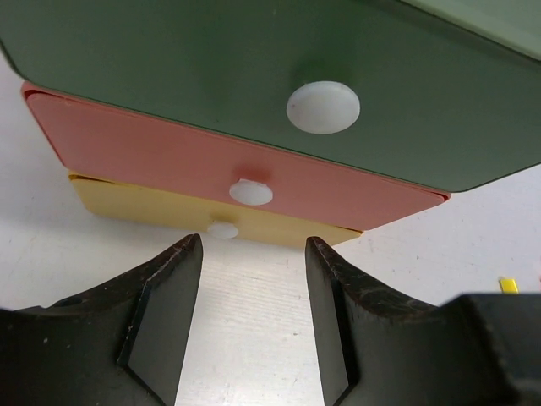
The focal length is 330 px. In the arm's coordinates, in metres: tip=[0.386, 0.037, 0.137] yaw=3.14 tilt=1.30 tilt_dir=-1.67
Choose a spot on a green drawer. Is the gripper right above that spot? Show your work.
Green drawer: pixel (450, 120)
Spot straight below the gripper: (204, 285)
Offset right in the picture ≈ 0.042 m
Offset up in the picture ≈ 0.025 m
Picture right, in the arm's axes = (cos(yaw), sin(yaw)) = (cos(3.14), sin(3.14)) = (-1.000, 0.002)
Picture up, in the arm's axes = (-sin(yaw), cos(yaw)) = (-0.002, -1.000)
Move = offset right × picture right + offset up × picture up = 0.042 × (-1.000, 0.002) + 0.025 × (-0.002, -1.000) = (-0.042, -0.025) m
Target = tip + move = (0.386, 0.037) + (-0.042, -0.025) = (0.344, 0.012) m
Length of the move = √((-0.042)² + (-0.025)²) = 0.049 m
Lined up (within 0.02 m)? 0.049 ≥ 0.02, so no
